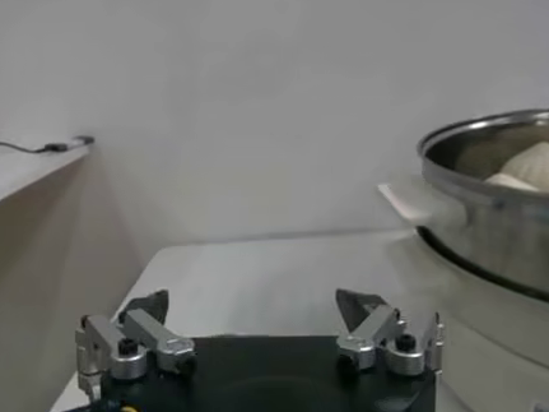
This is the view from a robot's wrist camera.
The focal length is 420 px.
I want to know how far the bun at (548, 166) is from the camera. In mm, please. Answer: 417
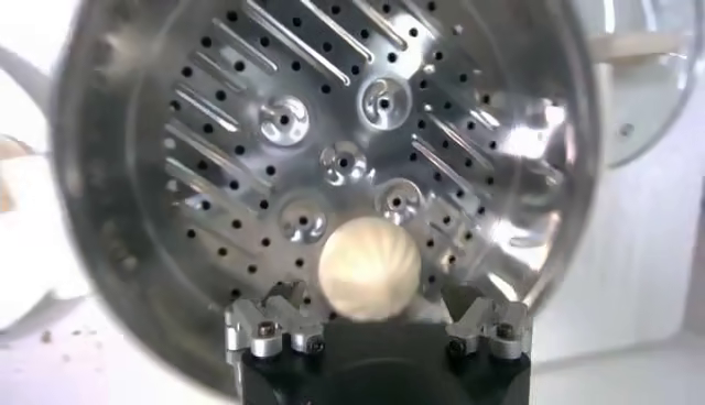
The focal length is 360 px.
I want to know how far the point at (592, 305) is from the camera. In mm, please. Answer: 550
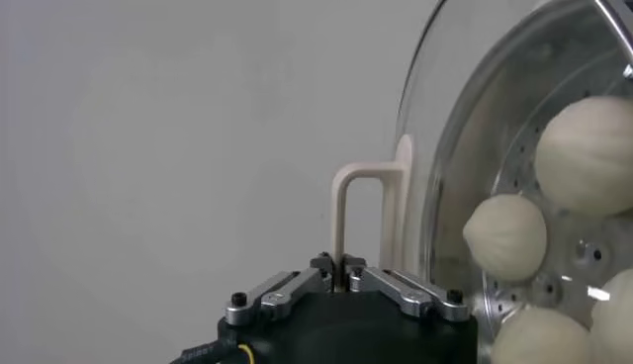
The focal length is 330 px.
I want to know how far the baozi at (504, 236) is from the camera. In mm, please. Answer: 274
